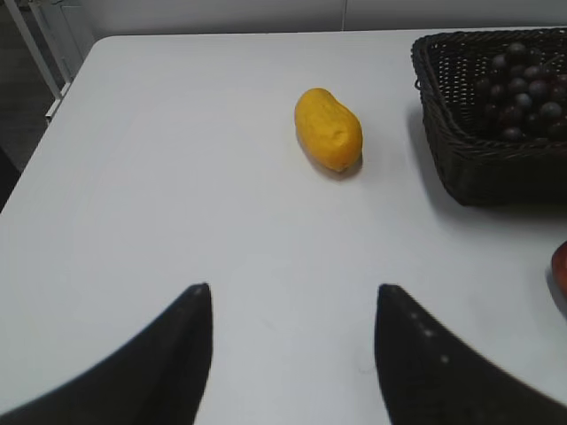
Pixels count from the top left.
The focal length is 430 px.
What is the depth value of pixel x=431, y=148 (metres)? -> About 0.459 m.
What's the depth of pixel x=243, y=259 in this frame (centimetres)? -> About 38.5 cm.
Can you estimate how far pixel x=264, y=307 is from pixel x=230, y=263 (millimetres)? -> About 53 mm.
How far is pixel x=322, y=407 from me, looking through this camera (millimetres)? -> About 302 mm.
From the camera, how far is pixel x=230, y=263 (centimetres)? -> About 38.3 cm.
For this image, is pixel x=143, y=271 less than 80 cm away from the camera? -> Yes.
